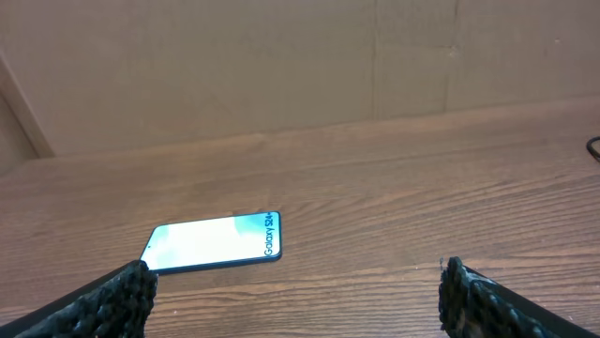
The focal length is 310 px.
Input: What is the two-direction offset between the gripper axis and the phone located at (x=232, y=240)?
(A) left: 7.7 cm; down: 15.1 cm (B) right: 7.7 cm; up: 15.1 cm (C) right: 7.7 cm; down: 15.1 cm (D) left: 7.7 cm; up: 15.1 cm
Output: A
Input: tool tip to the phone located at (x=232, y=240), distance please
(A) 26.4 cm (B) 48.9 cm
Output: A
